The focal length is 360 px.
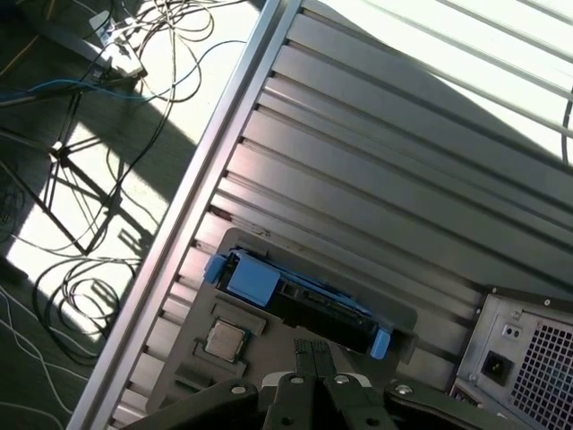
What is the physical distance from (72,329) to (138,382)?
1.040 meters

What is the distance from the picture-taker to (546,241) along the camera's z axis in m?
0.383

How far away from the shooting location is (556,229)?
0.384 m

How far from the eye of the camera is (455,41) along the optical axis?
392 mm

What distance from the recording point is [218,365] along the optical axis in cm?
35.0

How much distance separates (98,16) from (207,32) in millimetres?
370

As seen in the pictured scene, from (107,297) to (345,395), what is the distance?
1.287 metres

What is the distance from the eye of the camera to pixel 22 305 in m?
1.194

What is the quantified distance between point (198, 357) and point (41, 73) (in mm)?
1290

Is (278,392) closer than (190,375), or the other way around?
(278,392)

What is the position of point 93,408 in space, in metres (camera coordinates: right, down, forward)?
(-0.199, 0.193, 0.360)

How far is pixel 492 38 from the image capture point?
1.293 feet

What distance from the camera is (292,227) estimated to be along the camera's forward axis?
0.376 meters

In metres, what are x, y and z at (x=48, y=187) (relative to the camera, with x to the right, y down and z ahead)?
(-0.812, -0.110, 1.196)

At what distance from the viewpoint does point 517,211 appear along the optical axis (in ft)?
1.258

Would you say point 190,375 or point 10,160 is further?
point 10,160

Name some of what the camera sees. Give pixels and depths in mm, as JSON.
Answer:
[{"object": "disk", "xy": [300, 300], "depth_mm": 217}, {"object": "ribbed metal table", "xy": [403, 134], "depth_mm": 384}, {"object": "computer case", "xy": [528, 359], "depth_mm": 304}, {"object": "square processor chip", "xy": [225, 339], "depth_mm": 347}, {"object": "grey fixture plate", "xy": [295, 259], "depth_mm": 369}]

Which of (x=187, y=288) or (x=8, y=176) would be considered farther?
(x=8, y=176)
